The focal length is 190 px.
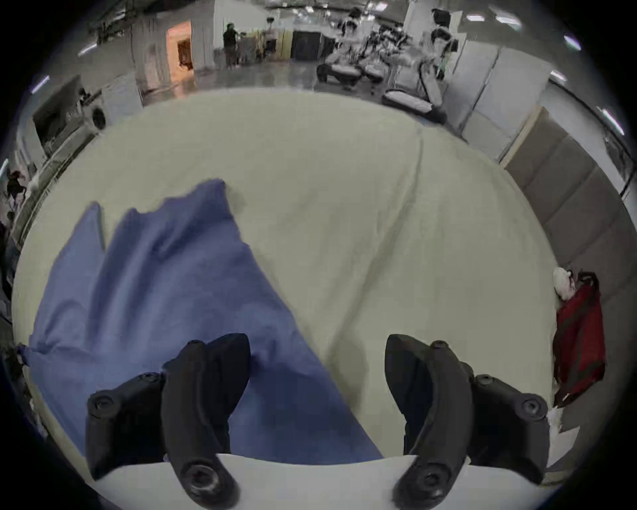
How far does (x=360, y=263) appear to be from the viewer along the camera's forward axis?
15.6 cm

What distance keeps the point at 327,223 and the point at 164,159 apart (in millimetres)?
280

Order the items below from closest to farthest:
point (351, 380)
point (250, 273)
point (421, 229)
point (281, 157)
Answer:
point (351, 380)
point (250, 273)
point (421, 229)
point (281, 157)

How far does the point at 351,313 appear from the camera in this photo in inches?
5.27

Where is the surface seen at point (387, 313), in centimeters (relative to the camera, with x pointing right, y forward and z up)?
(5.4, 13.7, -4.6)

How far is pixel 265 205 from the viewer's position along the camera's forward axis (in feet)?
0.574

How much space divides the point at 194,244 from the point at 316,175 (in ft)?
0.494

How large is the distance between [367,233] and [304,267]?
6.9 centimetres

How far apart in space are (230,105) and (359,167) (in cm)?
37.8

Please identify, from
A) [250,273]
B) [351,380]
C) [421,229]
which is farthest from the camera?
[421,229]

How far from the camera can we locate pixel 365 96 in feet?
6.618

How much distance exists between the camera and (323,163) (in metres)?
0.222

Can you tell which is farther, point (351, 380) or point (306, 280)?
point (306, 280)

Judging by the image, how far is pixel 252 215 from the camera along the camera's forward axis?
167 mm

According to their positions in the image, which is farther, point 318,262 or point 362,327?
point 318,262

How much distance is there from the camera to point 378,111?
405mm

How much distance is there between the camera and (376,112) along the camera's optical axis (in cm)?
39.4

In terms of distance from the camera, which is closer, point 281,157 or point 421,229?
point 421,229

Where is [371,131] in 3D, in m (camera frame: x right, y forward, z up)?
(0.101, 0.302, 0.236)

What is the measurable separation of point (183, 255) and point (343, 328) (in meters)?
0.146

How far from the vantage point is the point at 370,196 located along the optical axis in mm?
201

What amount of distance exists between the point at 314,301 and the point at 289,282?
0.024m

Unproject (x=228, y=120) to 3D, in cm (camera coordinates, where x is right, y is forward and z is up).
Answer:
(-17.6, 27.6, 26.2)
